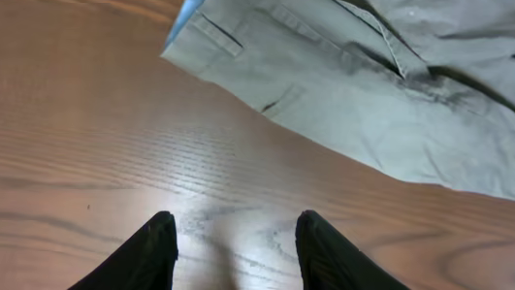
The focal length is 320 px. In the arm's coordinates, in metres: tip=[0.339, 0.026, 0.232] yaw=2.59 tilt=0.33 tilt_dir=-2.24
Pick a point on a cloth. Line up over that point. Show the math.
Cloth: at (274, 41)
Where the gripper would land: (226, 118)
Offset right in the image ~ 0.046 m
Offset up in the image ~ 0.079 m
Image right, in the arm's axes = (cos(yaw), sin(yaw)) = (cos(2.59), sin(2.59)) = (-0.852, 0.524)
Image up, in the arm's axes = (-sin(yaw), cos(yaw)) = (-0.524, -0.852)
Move = offset right * image right + offset up * image up = 0.046 * (-0.852, 0.524) + 0.079 * (-0.524, -0.852) = (-0.081, -0.043) m
Goal = tip + move = (0.339, 0.026) + (-0.081, -0.043) = (0.258, -0.017) m
Length of the move = sqrt((-0.081)**2 + (-0.043)**2) = 0.092 m
Lined up before moving (within 0.02 m)? 0.092 >= 0.02, so no
